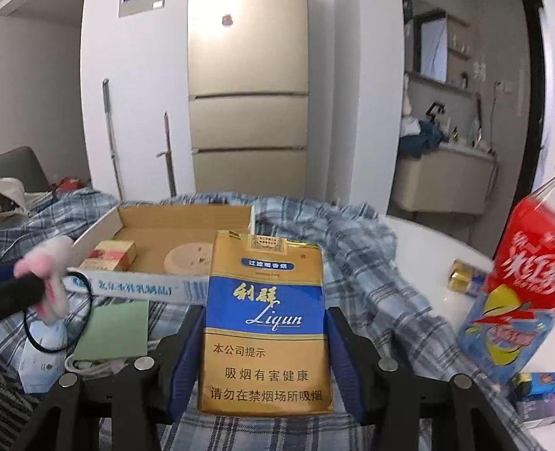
Quick one: depth of the surface at 129,191? Roughly is fine. Tell me briefly.

I'd say 1.7 m.

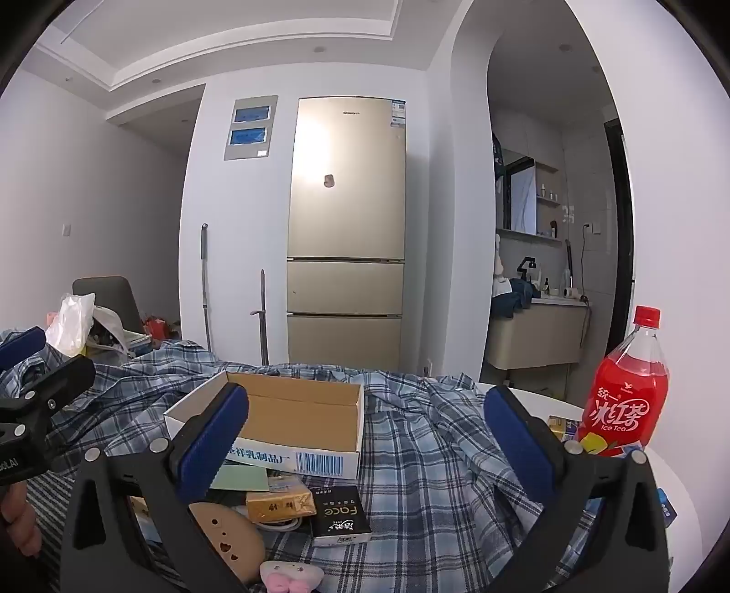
Quick one: depth of the surface at 487,385? Roughly is fine. Tell me briefly.

I'd say 0.5 m.

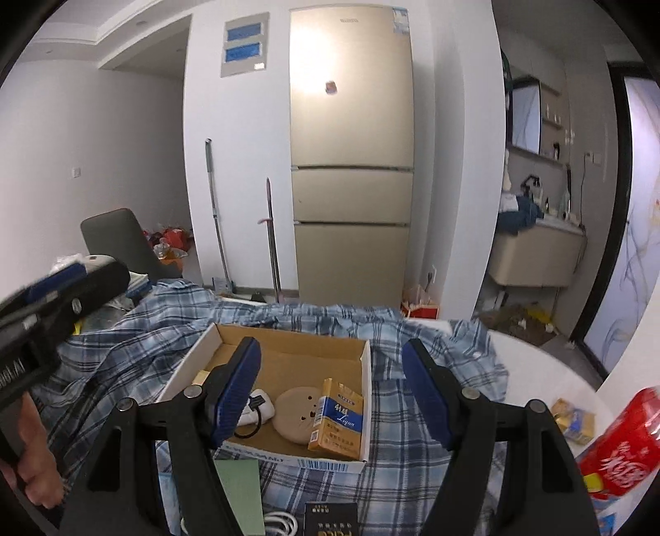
Quick one: depth of the surface at 181,234? Roughly is fine. Tell me briefly.

I'd say 2.7 m.

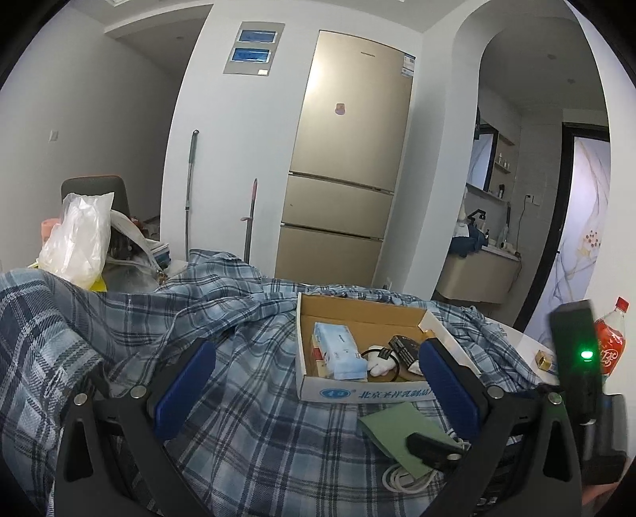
Quick one: depth of the surface at 439,103? Roughly is fine. Tell me briefly.

I'd say 1.1 m.

